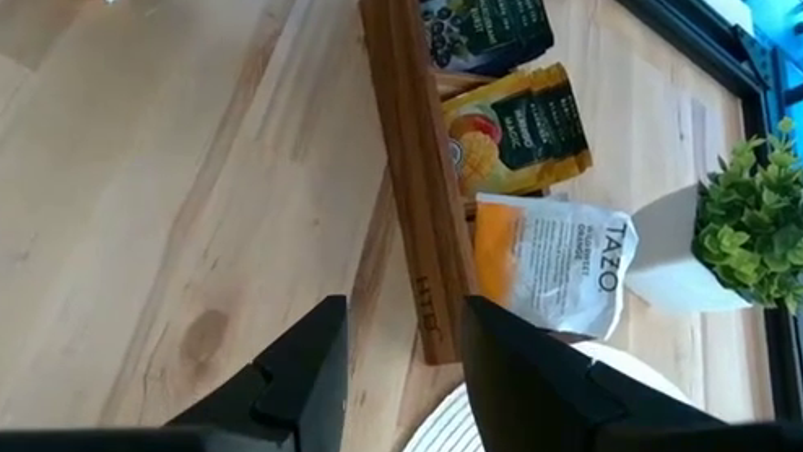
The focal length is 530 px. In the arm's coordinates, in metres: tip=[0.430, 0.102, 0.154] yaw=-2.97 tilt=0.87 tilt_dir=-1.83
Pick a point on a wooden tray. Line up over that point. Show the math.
Wooden tray: at (418, 176)
Going straight down, the gripper lands at: (231, 389)
Error right in the image ~ 0.087 m
Error up in the image ~ 0.118 m
Image right, in the arm's axes = (cos(yaw), sin(yaw)) = (cos(-2.97), sin(-2.97)) = (-0.985, -0.171)
Image up, in the arm's axes = (-sin(yaw), cos(yaw)) = (0.171, -0.985)
Move = error right * image right + error up * image up = 0.087 * (-0.985, -0.171) + 0.118 * (0.171, -0.985) = (-0.066, -0.131) m
New position = tip + move = (0.430, 0.102) + (-0.066, -0.131) = (0.364, -0.029) m
Length of the move = sqrt((-0.066)**2 + (-0.131)**2) = 0.147 m
Lined up already (within 0.02 m)? 0.147 >= 0.02, so no
